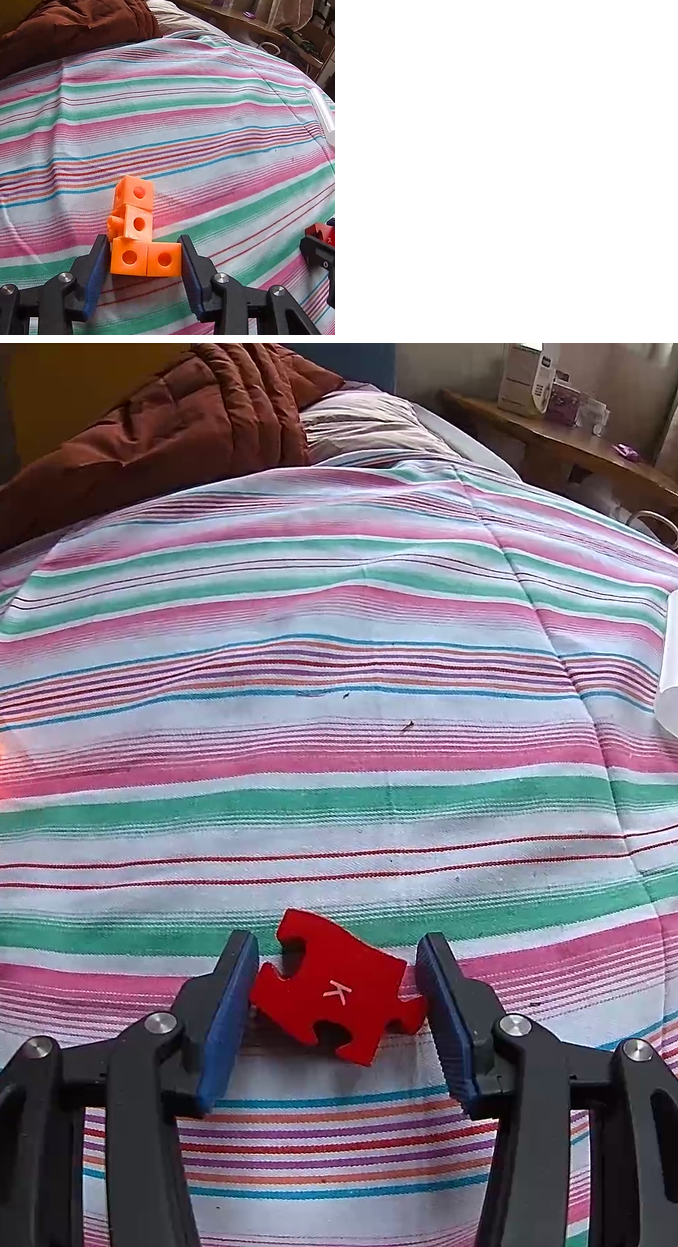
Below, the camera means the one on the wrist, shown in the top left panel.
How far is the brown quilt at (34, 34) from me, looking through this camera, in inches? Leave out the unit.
7.3
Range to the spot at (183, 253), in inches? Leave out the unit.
3.9
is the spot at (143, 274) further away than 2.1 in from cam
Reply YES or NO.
YES
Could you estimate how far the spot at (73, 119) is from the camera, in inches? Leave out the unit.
6.6
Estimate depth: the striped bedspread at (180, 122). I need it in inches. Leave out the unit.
7.7
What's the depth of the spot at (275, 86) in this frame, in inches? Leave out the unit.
12.2
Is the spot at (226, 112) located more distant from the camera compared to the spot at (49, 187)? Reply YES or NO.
YES
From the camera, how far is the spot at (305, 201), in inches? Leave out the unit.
6.8
